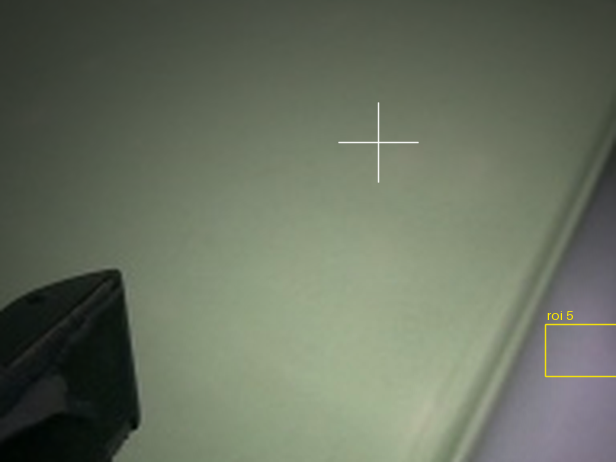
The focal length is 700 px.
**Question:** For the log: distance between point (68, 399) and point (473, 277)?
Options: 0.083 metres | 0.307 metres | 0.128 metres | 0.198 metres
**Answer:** 0.128 metres

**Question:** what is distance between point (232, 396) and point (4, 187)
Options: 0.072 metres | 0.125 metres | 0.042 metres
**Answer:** 0.125 metres

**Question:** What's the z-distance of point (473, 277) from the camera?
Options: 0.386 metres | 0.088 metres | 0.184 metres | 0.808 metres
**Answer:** 0.184 metres

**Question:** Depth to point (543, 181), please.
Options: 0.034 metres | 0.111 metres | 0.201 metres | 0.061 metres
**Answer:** 0.201 metres

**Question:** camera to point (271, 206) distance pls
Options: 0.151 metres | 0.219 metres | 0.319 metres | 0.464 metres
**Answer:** 0.219 metres

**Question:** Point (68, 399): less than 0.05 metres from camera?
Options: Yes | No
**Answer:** No

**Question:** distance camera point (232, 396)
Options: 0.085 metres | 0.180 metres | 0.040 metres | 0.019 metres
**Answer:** 0.180 metres

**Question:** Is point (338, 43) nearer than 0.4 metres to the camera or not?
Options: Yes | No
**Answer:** Yes

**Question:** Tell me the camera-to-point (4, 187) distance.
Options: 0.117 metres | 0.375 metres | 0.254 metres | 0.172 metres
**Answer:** 0.254 metres

